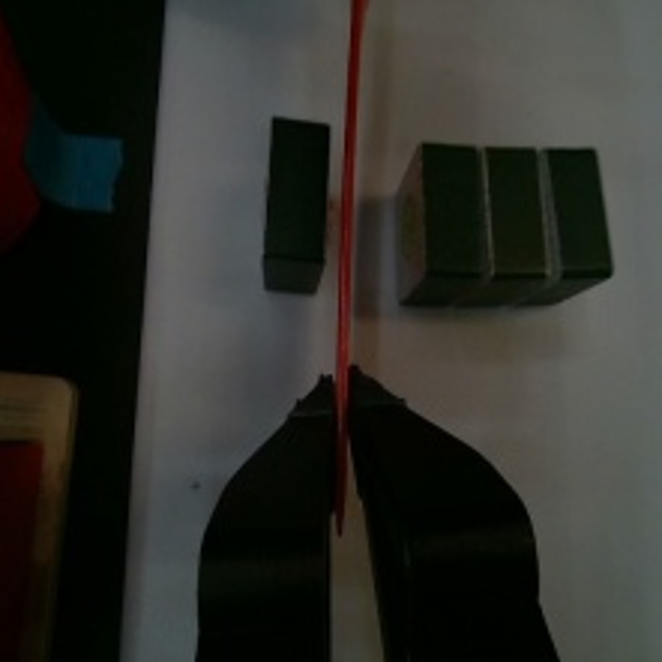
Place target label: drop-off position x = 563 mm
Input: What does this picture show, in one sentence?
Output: A black gripper holds a thin red object between dark green blocks on a white surface.
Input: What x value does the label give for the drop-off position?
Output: The label gives an x value of 563 mm.
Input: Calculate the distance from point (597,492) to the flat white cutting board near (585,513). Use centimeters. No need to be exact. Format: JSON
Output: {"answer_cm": 1}
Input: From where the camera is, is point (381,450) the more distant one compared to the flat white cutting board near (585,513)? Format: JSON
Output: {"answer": false}
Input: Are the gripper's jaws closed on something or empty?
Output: Closed on a thin red object
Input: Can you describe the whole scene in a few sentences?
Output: A black two-fingered gripper holds a thin red strip-like object, seen edge-on, above a flat white surface. Dark green blocks sit on both sides of it, one alone on the left and three close together on the right. At the left edge there is a dark area with a piece of blue tape and some red items.
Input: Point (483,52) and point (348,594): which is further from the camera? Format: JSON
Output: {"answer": "point (483,52)"}
